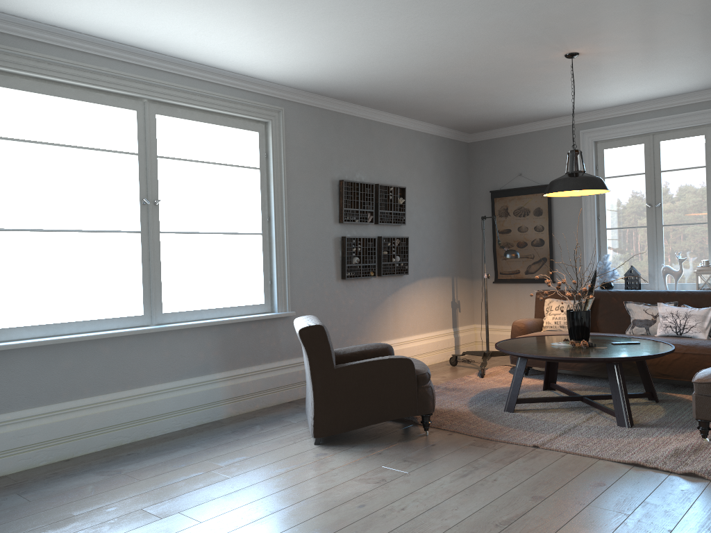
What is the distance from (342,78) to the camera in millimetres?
5187

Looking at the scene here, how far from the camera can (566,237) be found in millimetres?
6970

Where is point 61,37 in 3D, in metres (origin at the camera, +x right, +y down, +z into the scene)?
(-1.89, -1.45, 3.96)

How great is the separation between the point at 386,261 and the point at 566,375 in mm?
2091

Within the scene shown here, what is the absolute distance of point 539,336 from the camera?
5.34 m

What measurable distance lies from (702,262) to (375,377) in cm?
398

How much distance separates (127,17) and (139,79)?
63cm

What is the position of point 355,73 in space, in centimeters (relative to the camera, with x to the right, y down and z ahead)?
(0, -155, 505)

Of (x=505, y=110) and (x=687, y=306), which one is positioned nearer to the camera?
(x=687, y=306)

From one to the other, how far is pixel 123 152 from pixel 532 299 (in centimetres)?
488

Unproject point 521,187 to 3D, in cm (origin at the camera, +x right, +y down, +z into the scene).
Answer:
(196, -88, 726)

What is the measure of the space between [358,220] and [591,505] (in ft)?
12.1

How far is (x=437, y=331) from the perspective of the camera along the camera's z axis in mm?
7146

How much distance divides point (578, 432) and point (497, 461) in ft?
2.66

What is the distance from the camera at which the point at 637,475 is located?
3.28 meters

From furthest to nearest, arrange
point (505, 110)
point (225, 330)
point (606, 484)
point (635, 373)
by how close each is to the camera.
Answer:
point (505, 110) → point (635, 373) → point (225, 330) → point (606, 484)

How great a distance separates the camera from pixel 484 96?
590 centimetres

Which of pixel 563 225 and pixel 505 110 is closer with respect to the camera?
pixel 505 110

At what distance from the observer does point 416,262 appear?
22.6 feet

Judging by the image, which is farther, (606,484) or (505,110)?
(505,110)

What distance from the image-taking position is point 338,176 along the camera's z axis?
5.95 m

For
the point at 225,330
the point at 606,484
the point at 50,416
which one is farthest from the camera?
the point at 225,330

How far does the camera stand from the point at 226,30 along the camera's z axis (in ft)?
13.2
